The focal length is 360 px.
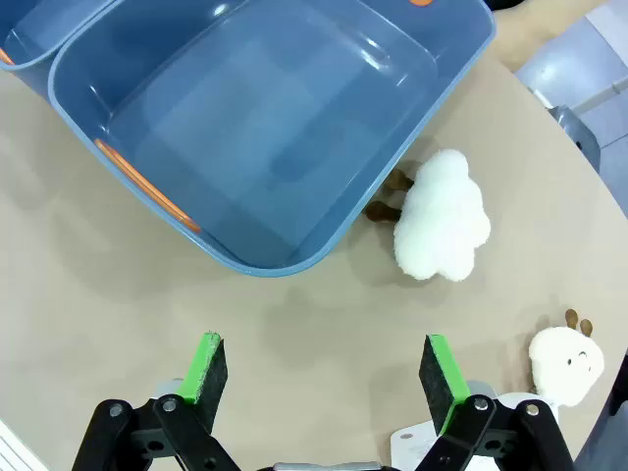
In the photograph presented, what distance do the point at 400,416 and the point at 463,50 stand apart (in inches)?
11.64

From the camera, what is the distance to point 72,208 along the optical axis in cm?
22.9

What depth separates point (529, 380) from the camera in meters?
0.275

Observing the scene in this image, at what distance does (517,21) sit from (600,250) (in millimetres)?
339

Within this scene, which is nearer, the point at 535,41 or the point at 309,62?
the point at 309,62

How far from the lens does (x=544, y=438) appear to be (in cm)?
7.1

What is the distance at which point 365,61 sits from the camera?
28.1 centimetres

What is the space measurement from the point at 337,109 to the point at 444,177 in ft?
0.326

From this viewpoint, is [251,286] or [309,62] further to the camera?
[309,62]

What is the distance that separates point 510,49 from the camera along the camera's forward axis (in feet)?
1.381

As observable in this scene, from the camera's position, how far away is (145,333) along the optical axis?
22.8cm

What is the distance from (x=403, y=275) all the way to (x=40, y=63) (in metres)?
0.293

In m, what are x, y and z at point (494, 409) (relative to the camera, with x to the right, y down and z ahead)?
(0.052, 0.049, 0.086)

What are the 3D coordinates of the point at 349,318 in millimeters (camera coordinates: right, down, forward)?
(25, 56, 254)

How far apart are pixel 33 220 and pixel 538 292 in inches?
17.55

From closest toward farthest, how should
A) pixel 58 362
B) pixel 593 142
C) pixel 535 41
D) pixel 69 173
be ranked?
pixel 58 362
pixel 69 173
pixel 535 41
pixel 593 142

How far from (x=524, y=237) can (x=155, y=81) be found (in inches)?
13.81

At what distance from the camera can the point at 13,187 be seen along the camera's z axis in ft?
0.721

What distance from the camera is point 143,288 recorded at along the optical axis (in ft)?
0.760

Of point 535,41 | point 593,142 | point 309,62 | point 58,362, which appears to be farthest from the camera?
point 593,142

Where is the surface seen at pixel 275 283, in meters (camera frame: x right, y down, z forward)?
(-0.028, 0.029, 0.248)

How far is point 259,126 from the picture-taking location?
0.843 feet

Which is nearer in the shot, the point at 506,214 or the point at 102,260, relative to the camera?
the point at 102,260
